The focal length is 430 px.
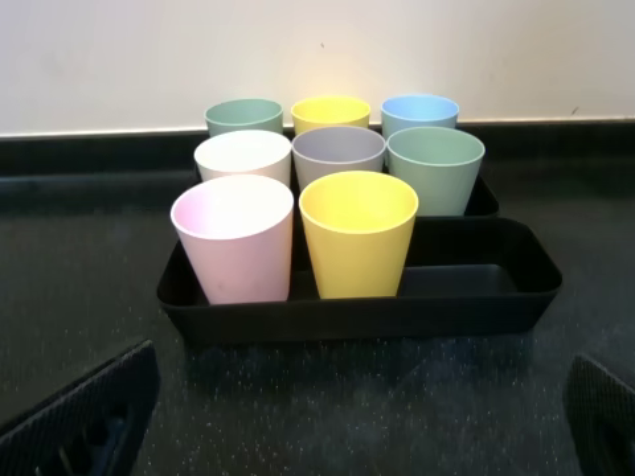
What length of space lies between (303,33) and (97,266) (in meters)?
0.29

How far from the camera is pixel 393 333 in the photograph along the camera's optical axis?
280mm

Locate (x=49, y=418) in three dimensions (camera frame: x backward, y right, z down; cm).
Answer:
(-6.7, -4.1, 2.8)

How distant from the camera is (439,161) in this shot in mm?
368

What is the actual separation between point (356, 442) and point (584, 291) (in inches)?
8.43

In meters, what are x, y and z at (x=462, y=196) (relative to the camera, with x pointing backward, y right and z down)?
(-0.331, 0.114, -0.033)

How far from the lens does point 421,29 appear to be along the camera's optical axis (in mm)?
426

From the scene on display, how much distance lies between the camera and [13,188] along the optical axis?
489 mm

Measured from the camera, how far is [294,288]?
333 millimetres

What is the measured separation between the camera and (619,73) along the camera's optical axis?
45.5cm

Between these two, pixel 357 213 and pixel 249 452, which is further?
pixel 357 213

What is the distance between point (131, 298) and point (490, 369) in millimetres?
264

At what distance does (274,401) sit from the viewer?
10.09 inches

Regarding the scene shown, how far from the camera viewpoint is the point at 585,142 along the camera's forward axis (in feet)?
1.58

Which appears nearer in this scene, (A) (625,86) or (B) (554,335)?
(B) (554,335)

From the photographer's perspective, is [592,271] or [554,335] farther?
[592,271]

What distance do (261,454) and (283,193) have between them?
154 mm
